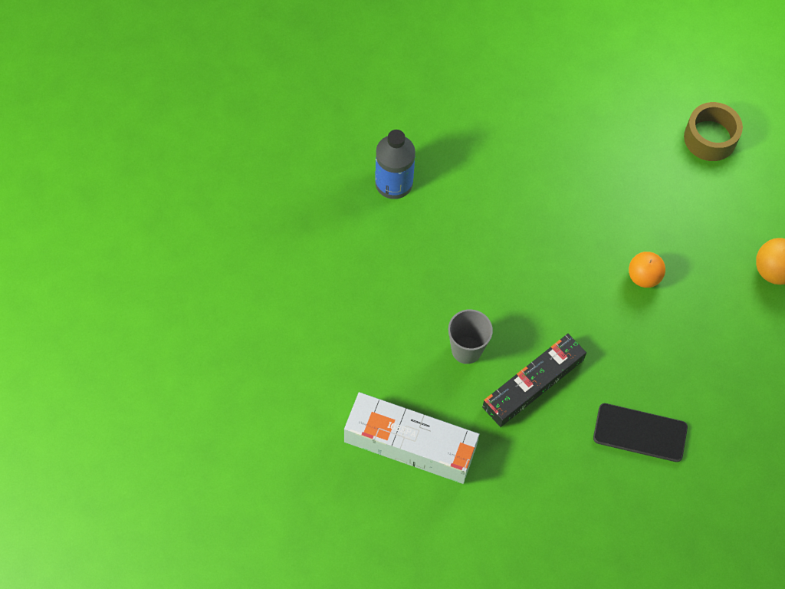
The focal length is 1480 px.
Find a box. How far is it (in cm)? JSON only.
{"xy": [533, 380], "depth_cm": 248.9}
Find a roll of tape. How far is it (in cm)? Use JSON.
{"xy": [718, 116], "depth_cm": 274.1}
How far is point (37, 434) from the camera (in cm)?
246.6
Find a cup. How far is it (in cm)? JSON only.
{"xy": [469, 335], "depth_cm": 255.1}
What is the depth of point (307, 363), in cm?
253.2
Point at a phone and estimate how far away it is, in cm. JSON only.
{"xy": [640, 432], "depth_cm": 248.4}
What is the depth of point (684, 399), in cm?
252.0
